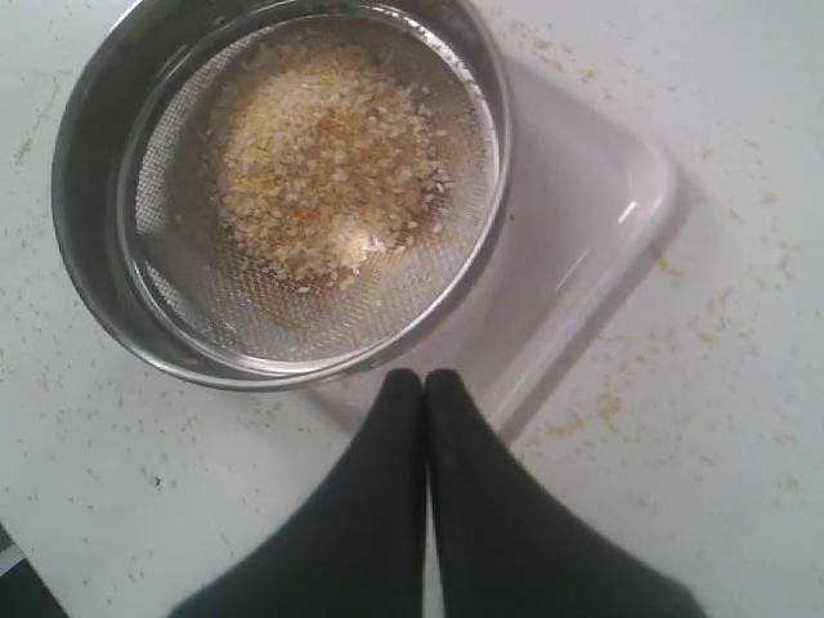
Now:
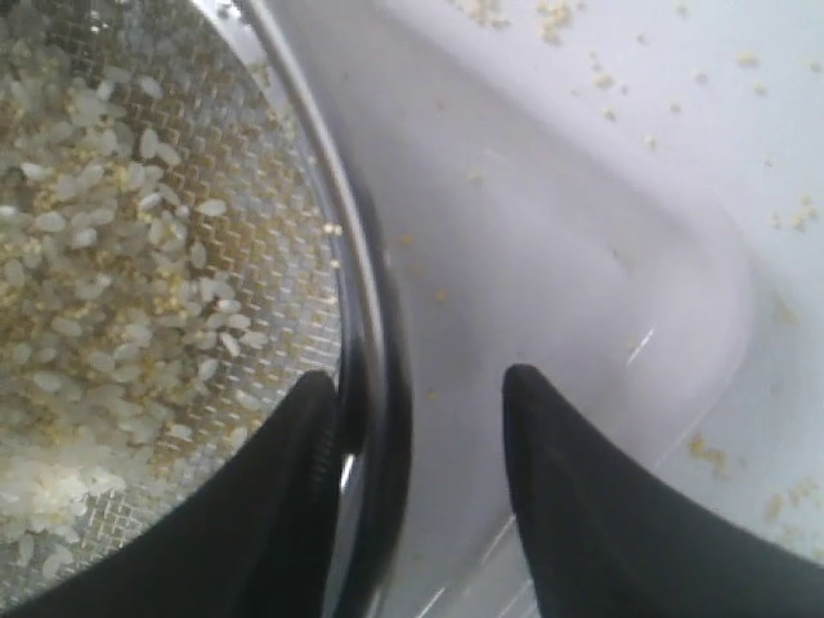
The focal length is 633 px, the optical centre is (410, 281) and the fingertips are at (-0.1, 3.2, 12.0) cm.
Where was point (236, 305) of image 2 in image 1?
[445, 172]
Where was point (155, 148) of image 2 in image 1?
[423, 110]
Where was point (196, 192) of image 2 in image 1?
[436, 127]
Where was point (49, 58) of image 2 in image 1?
[391, 78]
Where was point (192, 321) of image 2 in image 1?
[426, 176]
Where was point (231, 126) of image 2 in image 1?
[453, 110]
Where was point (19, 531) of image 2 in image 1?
[336, 264]
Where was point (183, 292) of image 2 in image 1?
[425, 163]
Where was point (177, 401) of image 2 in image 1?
[413, 210]
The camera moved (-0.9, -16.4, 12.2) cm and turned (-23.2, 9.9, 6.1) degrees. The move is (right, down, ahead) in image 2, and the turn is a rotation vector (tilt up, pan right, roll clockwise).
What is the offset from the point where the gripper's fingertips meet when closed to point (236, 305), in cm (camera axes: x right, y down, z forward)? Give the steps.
In image 1: (445, 172)
Lens distortion: small
Corrected for the turn = (445, 172) rotated by (23.2, -9.9, -6.1) degrees = (301, -129)
Shift in y = -129 - 305 = -434 px
Pixels from centre = -129 - 281 = -410 px
Depth = (focal length × move down - pixels from centre × move ahead) / shift = (633 × (-16.4) - (-410) × 12.2) / (-434) = (-10381.2 - (-5002)) / (-434) = -5379.2 / (-434) = 12.4 cm
Right of the camera = (x - centre x) × depth / focal length = (236 - 410) × 12.4 / 633 = -3.4 cm
Down from the camera = (y - centre y) × depth / focal length = (305 - 281) × 12.4 / 633 = 0.5 cm
From the fingertips = (right, down, depth) - fingertips = (-3.4, 0.5, 12.4) - (-0.1, 3.2, 12.0) = (-3.3, -2.7, 0.4) cm
If I closed now, would that point be between the fingertips? no
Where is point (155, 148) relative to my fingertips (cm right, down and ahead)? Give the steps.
In image 1: (423, 110)
Lens distortion: small
Corrected for the turn = (423, 110) rotated by (23.2, -9.9, -6.1) degrees = (262, -219)
Shift in y = -219 - 148 = -367 px
Pixels from centre = -219 - 281 = -500 px
Depth = (focal length × move down - pixels from centre × move ahead) / shift = (633 × (-16.4) - (-500) × 12.2) / (-367) = (-10381.2 - (-6100)) / (-367) = -4281.2 / (-367) = 11.7 cm
Right of the camera = (x - centre x) × depth / focal length = (155 - 410) × 11.7 / 633 = -4.7 cm
Down from the camera = (y - centre y) × depth / focal length = (148 - 281) × 11.7 / 633 = -2.5 cm
From the fingertips = (right, down, depth) - fingertips = (-4.7, -2.5, 11.7) - (-0.1, 3.2, 12.0) = (-4.6, -5.7, -0.3) cm
If I closed now, would that point be between the fingertips? no
